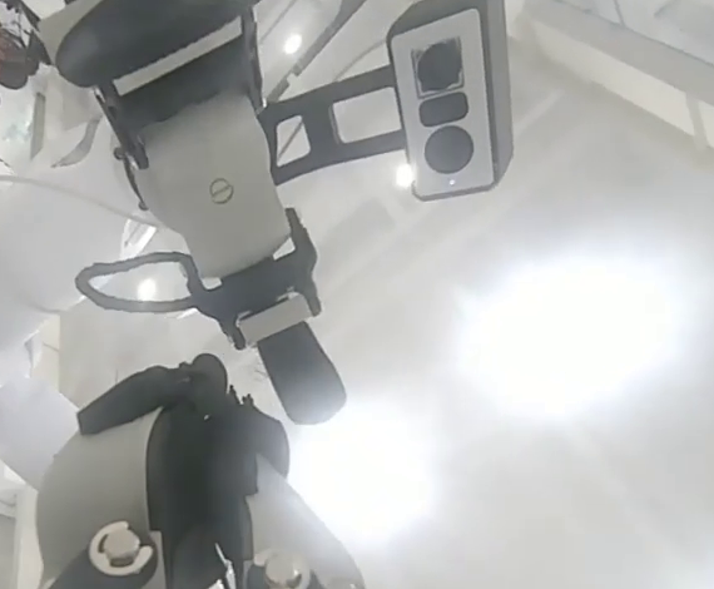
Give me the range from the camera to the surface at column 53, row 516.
0.10 metres.
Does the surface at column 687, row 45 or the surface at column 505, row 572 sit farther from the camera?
Farther: the surface at column 687, row 45
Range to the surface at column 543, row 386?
Around 4.88 metres.
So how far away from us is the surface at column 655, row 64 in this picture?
5.55 metres, roughly.
